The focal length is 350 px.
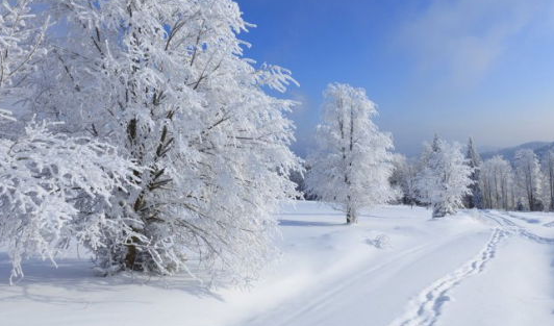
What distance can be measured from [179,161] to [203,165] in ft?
2.25

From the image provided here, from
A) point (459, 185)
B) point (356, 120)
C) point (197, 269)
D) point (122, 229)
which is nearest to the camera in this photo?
point (122, 229)

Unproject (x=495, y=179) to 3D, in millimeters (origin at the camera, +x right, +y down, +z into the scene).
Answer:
(47604, 3690, 78310)

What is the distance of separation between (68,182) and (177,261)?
2.96 m

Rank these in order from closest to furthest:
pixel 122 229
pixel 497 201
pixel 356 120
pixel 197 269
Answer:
pixel 122 229
pixel 197 269
pixel 356 120
pixel 497 201

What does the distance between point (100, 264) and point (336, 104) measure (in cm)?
1847

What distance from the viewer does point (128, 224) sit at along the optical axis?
685cm

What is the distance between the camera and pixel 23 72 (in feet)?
18.1

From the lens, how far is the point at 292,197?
859 cm

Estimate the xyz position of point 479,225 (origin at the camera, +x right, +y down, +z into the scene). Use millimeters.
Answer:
(16333, 5060, 28845)

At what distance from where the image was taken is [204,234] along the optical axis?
24.8ft

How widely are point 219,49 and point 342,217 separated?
82.1ft

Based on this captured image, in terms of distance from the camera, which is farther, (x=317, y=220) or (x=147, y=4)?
(x=317, y=220)

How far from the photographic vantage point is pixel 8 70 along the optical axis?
4766 millimetres

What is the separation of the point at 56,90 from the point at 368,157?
17.8 m

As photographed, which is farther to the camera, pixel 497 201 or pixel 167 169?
pixel 497 201

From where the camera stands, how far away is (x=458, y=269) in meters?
10.8

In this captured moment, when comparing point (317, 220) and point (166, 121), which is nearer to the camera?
point (166, 121)

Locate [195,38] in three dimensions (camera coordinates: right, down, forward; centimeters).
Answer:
(-175, -266, 760)

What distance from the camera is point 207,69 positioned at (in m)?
7.61

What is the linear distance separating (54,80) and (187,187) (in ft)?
10.8

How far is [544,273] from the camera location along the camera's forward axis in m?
10.3

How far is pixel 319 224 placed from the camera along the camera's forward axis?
871 inches
